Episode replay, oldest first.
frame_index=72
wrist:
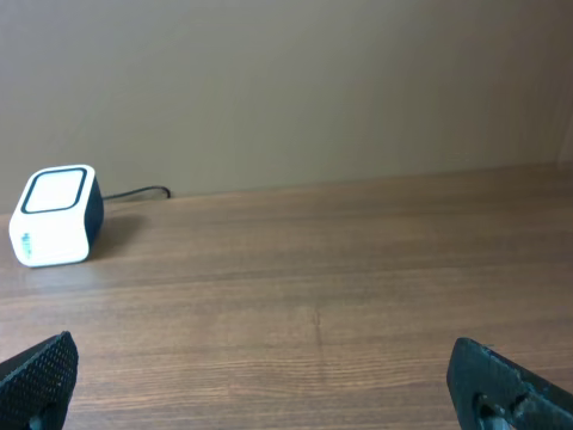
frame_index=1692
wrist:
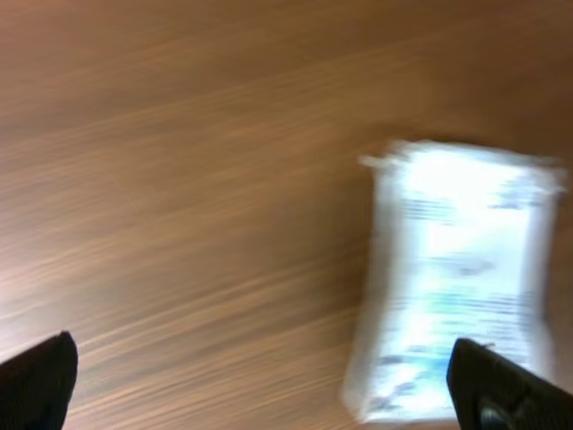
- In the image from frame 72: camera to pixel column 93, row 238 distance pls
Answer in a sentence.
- Pixel column 93, row 238 is at a depth of 48.6 centimetres.
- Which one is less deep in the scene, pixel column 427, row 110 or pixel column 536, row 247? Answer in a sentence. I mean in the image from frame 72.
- Looking at pixel column 427, row 110 and pixel column 536, row 247, the camera sits closer to pixel column 536, row 247.
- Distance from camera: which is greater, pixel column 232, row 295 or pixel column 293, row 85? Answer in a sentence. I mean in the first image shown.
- As for pixel column 232, row 295 and pixel column 293, row 85, the farther away is pixel column 293, row 85.
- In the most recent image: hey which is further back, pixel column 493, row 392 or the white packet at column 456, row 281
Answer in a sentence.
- Seen from the camera, of pixel column 493, row 392 and the white packet at column 456, row 281 the further one is the white packet at column 456, row 281.
